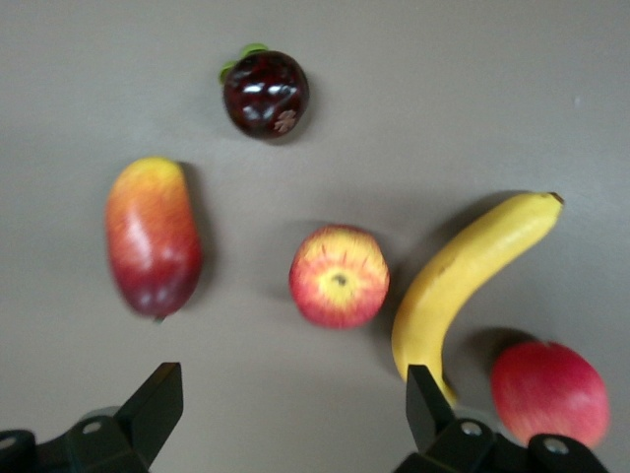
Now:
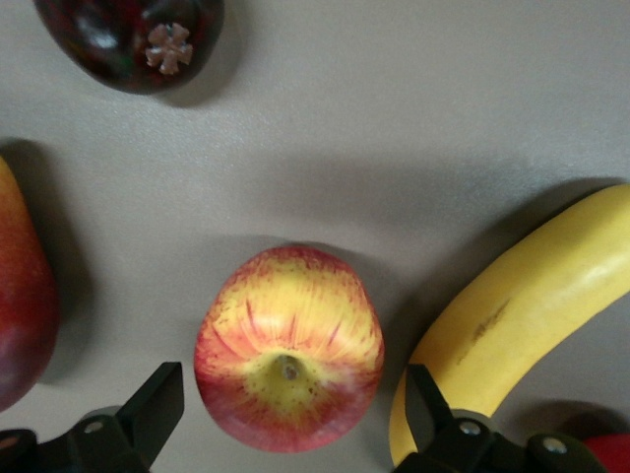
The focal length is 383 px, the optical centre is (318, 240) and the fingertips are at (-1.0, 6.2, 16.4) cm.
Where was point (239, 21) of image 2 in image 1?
[311, 99]
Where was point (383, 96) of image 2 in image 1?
[390, 141]
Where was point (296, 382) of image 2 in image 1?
[345, 287]
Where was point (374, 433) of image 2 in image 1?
[383, 347]
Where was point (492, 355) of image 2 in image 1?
[448, 284]
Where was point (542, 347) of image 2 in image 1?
[476, 280]
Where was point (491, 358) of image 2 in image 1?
[448, 286]
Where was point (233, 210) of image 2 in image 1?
[303, 206]
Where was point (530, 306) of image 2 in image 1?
[468, 258]
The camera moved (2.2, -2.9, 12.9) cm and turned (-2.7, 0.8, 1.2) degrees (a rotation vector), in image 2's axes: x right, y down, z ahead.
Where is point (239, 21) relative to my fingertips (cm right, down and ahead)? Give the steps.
In image 1: (311, 99)
Lens distortion: small
Corrected for the turn = (311, 99) rotated by (2.7, -0.8, -1.2) degrees = (302, 78)
Shift in x = 302 − 239 = 63 px
Pixels from centre = 302 − 318 = -16 px
Depth = (focal length × move right − pixels from centre × move ahead) / shift = (383 × 2.2 − (-16) × 12.9) / 63 = (842.6 − (-206.4)) / 63 = 1049 / 63 = 16.7 cm
Right of the camera ≈ -3.5 cm
Down from the camera ≈ -9.7 cm
Offset = (right, down, depth) − fingertips = (-3.5, -9.7, 16.7) − (-1.0, 6.2, 16.4) = (-2.5, -15.9, 0.3) cm
Between the fingers? no
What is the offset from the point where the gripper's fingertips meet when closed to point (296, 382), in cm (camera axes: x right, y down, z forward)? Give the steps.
In image 1: (345, 287)
Lens distortion: small
Corrected for the turn = (345, 287) rotated by (2.7, -0.8, -1.2) degrees = (340, 268)
Shift in y = 268 − 382 = -114 px
Pixels from centre = 268 − 240 = 28 px
Depth = (focal length × move down − pixels from centre × move ahead) / shift = (383 × (-2.9) − 28 × 12.9) / (-114) = (-1110.7 − 361.2) / (-114) = -1471.9 / (-114) = 12.9 cm
Right of the camera = (x − centre x) × depth / focal length = (296 − 318) × 12.9 / 383 = -0.7 cm
Down from the camera = (y − centre y) × depth / focal length = (382 − 240) × 12.9 / 383 = 4.8 cm
Offset = (right, down, depth) − fingertips = (-0.7, 4.8, 12.9) − (-1.0, 6.2, 16.4) = (0.3, -1.4, -3.5) cm
Between the fingers? maybe
